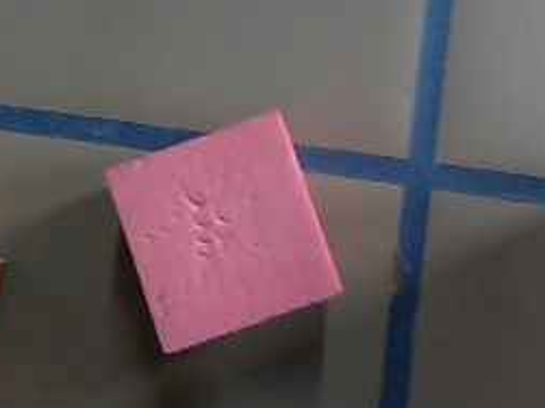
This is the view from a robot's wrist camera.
(1) camera to the block at pixel column 220, row 220 distance pls
(1) 274.8 centimeters
(2) 32.0 centimeters
(3) 134.2 centimeters
(4) 65.5 centimeters
Solution: (2) 32.0 centimeters
(2) Looking at the block at pixel column 220, row 220, how wide is it?
(1) 5.9 centimeters
(2) 11.5 centimeters
Solution: (1) 5.9 centimeters
